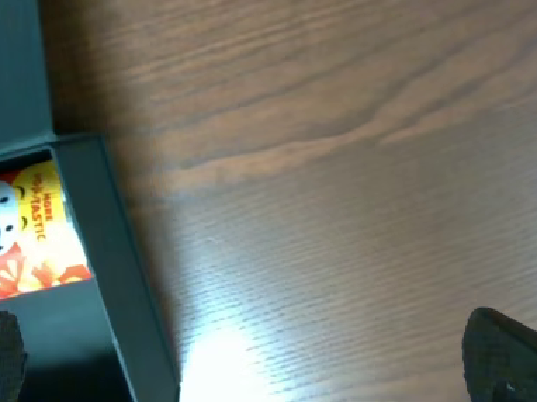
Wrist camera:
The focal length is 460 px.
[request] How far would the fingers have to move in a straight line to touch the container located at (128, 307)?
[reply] 168 mm
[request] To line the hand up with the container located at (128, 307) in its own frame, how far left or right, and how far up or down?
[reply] left 59 mm, down 96 mm
